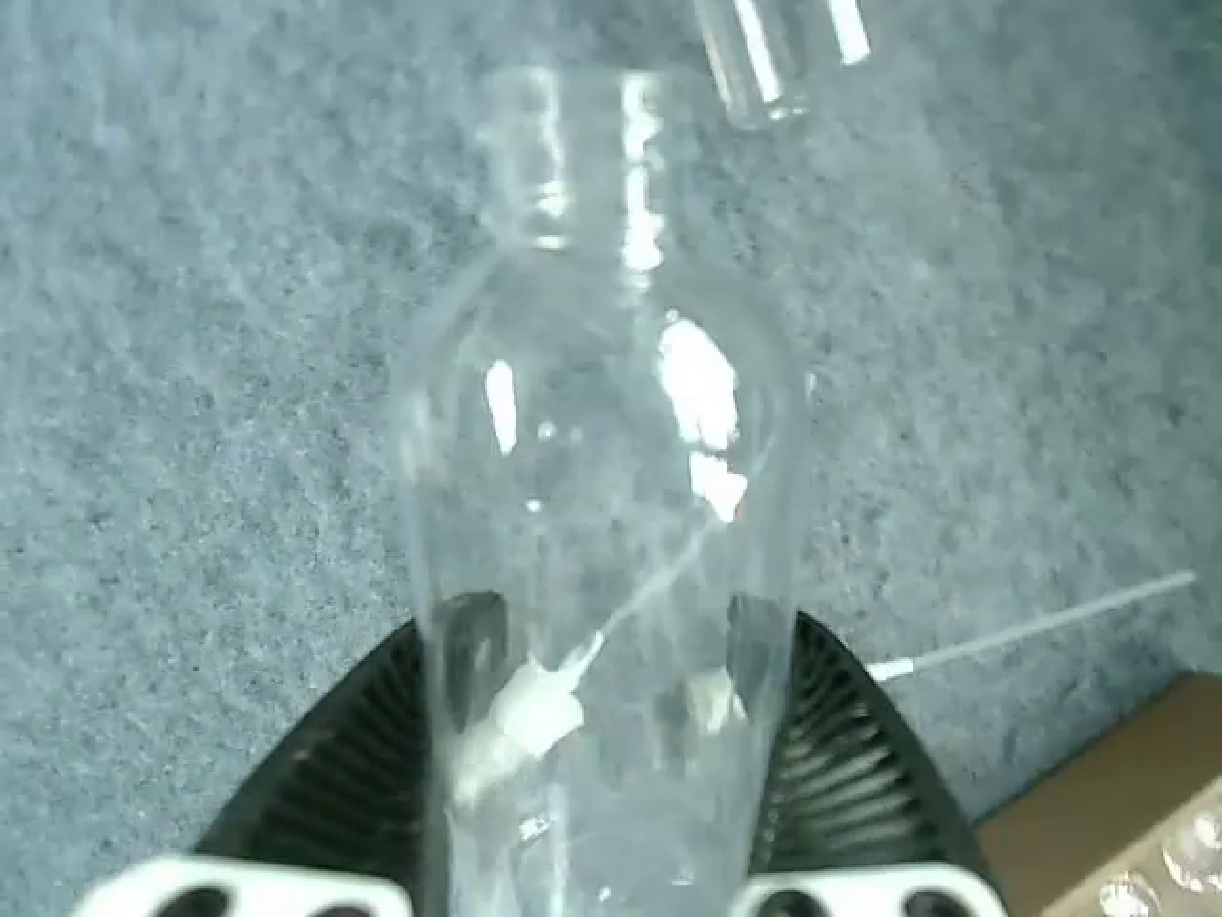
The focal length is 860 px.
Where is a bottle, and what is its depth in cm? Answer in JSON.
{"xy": [600, 405], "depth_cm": 17.5}
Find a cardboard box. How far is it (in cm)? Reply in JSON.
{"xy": [1093, 822], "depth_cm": 23.6}
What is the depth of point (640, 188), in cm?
19.1
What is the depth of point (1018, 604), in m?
0.26
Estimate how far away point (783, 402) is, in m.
0.22
